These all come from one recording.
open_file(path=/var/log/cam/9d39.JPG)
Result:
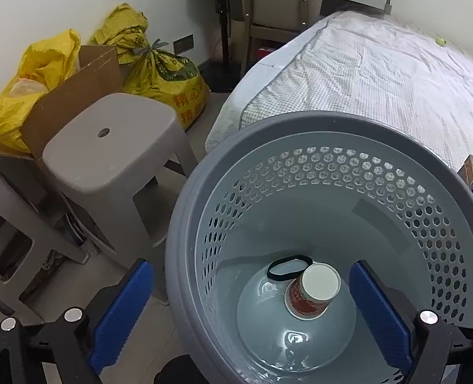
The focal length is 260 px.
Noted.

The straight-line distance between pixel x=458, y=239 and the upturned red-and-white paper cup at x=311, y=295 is nineteen centimetres.
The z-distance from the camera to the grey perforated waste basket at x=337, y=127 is twenty-three centimetres.
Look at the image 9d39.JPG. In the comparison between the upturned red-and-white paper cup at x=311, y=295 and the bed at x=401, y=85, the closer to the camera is the upturned red-and-white paper cup.
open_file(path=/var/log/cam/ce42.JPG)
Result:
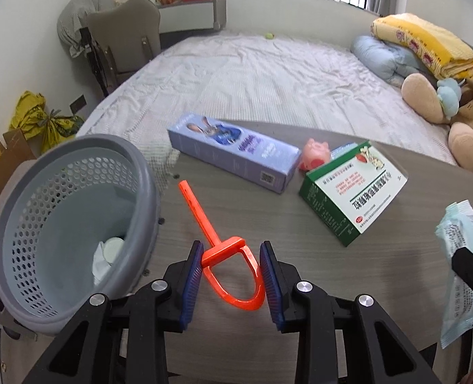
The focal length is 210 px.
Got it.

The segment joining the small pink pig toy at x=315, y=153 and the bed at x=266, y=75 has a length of fifty-six centimetres.
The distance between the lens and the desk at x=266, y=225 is twenty centimetres.
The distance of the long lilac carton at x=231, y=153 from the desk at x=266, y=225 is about eight centimetres.
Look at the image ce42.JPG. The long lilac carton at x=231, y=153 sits twenty-one centimetres from the camera.
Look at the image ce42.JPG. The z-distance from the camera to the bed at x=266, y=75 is sixty-four centimetres.
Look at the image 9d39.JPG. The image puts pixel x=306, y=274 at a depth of thirty-two centimetres.
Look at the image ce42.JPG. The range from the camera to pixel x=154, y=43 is eighty-seven centimetres.
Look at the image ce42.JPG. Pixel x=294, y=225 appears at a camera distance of twenty centimetres.
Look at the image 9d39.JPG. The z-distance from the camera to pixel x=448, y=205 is nineteen centimetres.
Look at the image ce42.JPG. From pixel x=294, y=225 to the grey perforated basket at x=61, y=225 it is thirty-eight centimetres.
